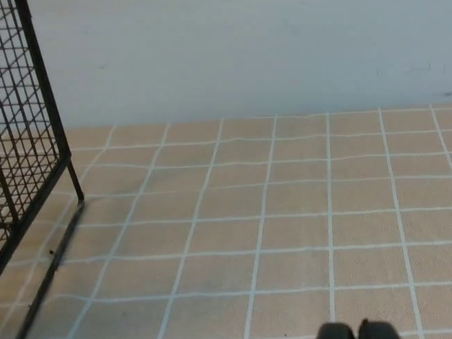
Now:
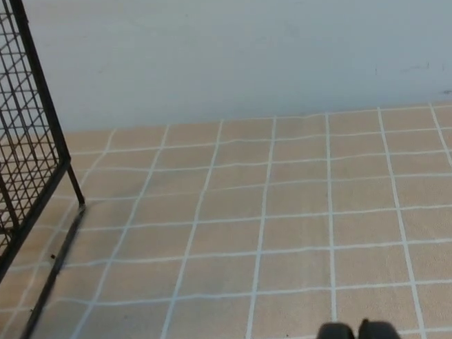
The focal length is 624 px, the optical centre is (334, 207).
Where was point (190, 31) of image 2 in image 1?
[192, 29]
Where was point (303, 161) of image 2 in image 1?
[303, 161]
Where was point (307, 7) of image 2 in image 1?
[310, 7]
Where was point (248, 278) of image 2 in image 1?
[247, 277]
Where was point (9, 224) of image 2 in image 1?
[8, 219]
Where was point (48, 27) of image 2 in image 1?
[50, 22]
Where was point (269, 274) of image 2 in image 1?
[268, 273]
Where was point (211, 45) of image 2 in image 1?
[213, 44]
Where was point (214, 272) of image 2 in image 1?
[213, 270]
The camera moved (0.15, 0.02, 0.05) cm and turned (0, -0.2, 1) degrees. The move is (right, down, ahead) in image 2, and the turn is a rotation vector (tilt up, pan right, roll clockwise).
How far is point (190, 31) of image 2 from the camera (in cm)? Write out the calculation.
In image 1: (192, 29)
Lens distortion: small
Corrected for the turn = (192, 29) rotated by (0, 0.2, -1) degrees = (191, 32)
Disparity in x = 191 − 190 = 1 px, too small to triangulate
Depth by eye ≈ 57.2 cm
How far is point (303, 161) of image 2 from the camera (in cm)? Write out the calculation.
In image 1: (303, 161)
Lens distortion: small
Corrected for the turn = (303, 161) rotated by (0, 0.2, -1) degrees = (304, 162)
Disparity in x = 304 − 303 = 1 px, too small to triangulate
Depth by eye ≈ 52.4 cm
